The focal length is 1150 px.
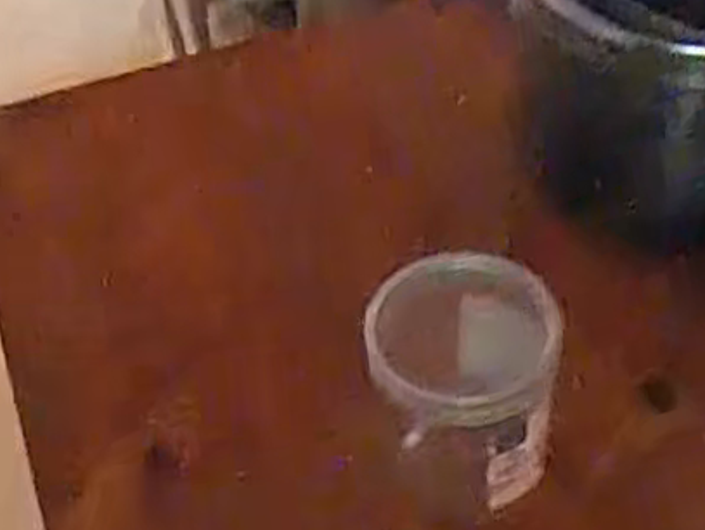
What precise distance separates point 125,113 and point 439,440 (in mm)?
420

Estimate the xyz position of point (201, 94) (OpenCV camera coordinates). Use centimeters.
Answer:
(-10.5, -12.0, 82.1)

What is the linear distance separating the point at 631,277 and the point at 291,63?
0.286 m

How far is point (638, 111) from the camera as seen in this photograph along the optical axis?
594 mm

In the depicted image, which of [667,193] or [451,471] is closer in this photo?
[451,471]

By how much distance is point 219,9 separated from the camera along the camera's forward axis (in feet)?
4.620

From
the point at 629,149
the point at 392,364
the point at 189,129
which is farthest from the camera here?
the point at 189,129

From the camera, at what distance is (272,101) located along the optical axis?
2.628ft

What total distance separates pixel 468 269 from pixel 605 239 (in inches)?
6.06

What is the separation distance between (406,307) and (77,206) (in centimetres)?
41.0

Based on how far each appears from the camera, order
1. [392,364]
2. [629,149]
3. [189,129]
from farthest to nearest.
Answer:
[189,129]
[629,149]
[392,364]

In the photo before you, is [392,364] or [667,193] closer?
[392,364]

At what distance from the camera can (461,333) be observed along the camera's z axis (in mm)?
508

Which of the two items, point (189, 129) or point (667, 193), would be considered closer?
point (667, 193)

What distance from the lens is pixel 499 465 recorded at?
1.683 ft

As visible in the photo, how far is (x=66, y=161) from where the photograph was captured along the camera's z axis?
0.834 metres

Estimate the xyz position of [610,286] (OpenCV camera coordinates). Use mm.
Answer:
(143, 12, 631)

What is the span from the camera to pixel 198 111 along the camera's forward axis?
31.65 inches

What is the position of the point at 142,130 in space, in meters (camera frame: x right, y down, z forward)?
(-0.146, -0.094, 0.825)

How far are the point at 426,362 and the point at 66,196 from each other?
409 millimetres

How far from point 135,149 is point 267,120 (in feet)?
0.349

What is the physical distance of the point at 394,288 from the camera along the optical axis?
515mm

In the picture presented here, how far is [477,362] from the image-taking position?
51.0cm
